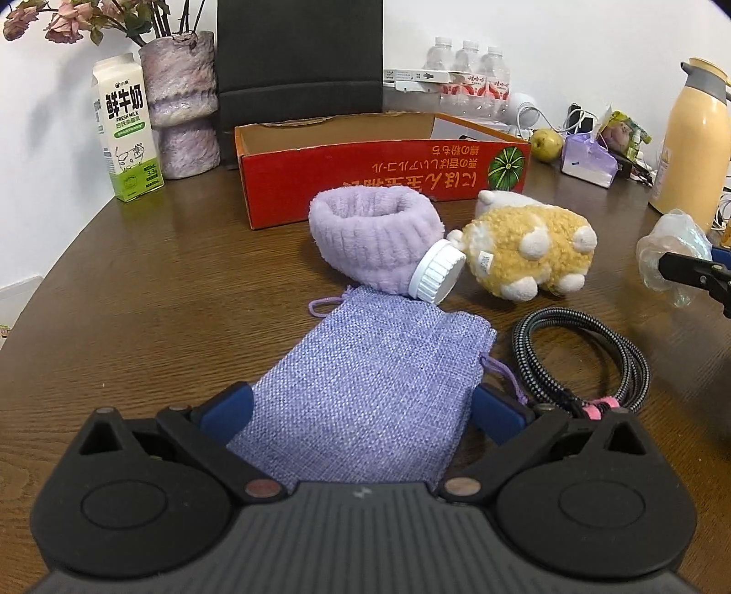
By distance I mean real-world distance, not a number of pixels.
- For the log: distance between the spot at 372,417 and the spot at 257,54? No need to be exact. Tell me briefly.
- roughly 513 mm
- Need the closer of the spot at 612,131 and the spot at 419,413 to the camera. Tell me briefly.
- Should be the spot at 419,413.
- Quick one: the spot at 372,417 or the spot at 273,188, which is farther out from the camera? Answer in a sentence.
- I'd go with the spot at 273,188.
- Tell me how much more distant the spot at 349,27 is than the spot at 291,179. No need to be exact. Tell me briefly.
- Around 111 mm, I think.
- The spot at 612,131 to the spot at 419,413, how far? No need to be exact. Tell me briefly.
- About 936 mm.
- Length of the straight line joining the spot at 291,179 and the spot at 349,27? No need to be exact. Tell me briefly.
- Straight line: 332 mm.
